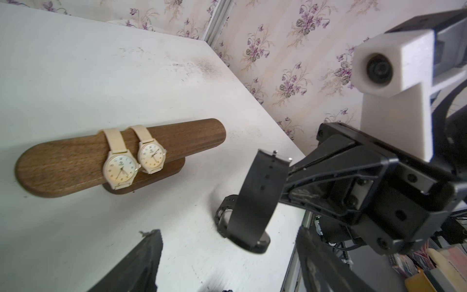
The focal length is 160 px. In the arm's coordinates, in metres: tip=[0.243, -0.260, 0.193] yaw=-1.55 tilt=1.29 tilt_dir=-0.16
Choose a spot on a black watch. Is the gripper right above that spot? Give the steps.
Black watch: at (255, 197)
Spot straight below the gripper: (157, 278)
Gap right in the picture ≈ 0.007 m
Gap up in the picture ≈ 0.017 m
Picture right, in the arm's axes = (cos(yaw), sin(yaw)) = (cos(-1.55), sin(-1.55)) = (0.021, -1.000)
Picture up, in the arm's axes = (-sin(yaw), cos(yaw)) = (1.000, 0.021)
Move = gap right × picture right + gap up × picture up = 0.007 × (0.021, -1.000) + 0.017 × (1.000, 0.021) = (0.017, -0.007) m
Goal = tip + move = (0.243, -0.260) + (0.017, -0.007) = (0.260, -0.267) m
Distance to move = √(0.017² + (-0.007)²) = 0.018 m
Lined up (within 0.02 m)? 0.018 < 0.02, so yes
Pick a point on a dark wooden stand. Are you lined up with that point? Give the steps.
Dark wooden stand: at (63, 164)
Spot straight below the gripper: (157, 278)
Gap right in the picture ≈ -0.125 m
Gap up in the picture ≈ 0.064 m
Picture right, in the arm's axes = (cos(yaw), sin(yaw)) = (cos(-1.55), sin(-1.55)) = (0.021, -1.000)
Picture up, in the arm's axes = (-sin(yaw), cos(yaw)) = (1.000, 0.021)
Move = gap right × picture right + gap up × picture up = -0.125 × (0.021, -1.000) + 0.064 × (1.000, 0.021) = (0.061, 0.126) m
Goal = tip + move = (0.243, -0.260) + (0.061, 0.126) = (0.304, -0.134) m
Distance to move = √(0.061² + 0.126²) = 0.140 m
Lined up (within 0.02 m)? 0.140 ≥ 0.02, so no
